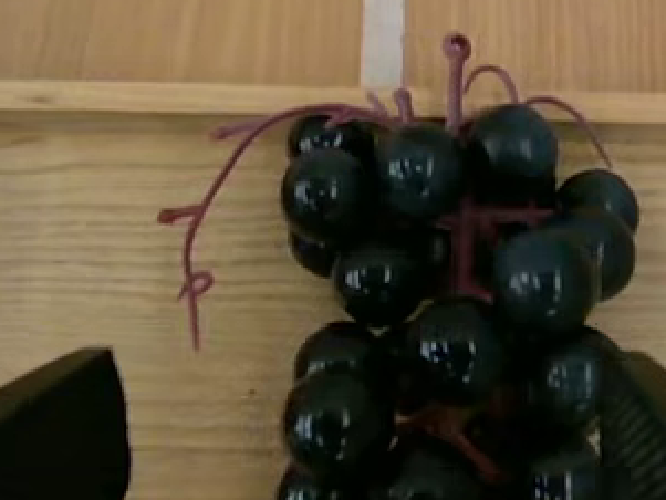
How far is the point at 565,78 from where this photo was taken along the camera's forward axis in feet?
0.76

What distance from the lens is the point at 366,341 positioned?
6.90 inches

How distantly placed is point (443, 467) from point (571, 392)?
2.9cm

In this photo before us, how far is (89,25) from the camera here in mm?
255

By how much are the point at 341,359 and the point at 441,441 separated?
2.5 cm

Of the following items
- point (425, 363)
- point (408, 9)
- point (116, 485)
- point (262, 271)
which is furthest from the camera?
point (408, 9)

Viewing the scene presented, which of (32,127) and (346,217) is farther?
(32,127)

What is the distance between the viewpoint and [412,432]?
170 mm

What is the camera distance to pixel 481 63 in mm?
236

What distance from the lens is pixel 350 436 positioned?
0.16 m

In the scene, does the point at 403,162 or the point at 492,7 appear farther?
the point at 492,7

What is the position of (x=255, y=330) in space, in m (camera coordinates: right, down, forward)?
(-0.018, 0.019, 0.219)

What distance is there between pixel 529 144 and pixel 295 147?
5.4 centimetres

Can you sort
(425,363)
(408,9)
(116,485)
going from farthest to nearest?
(408,9), (425,363), (116,485)

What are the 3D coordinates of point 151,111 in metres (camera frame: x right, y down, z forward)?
(-0.045, -0.035, 0.220)

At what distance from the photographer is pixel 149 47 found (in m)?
0.25

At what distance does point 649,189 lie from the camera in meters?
0.21

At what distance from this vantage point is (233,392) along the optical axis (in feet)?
0.71

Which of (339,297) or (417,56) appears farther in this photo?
(417,56)

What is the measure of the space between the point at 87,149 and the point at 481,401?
12.7 centimetres

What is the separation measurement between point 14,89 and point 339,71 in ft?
0.27

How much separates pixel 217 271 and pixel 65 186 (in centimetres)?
4.7

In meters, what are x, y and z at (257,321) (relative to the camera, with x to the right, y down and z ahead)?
(-0.018, 0.017, 0.219)
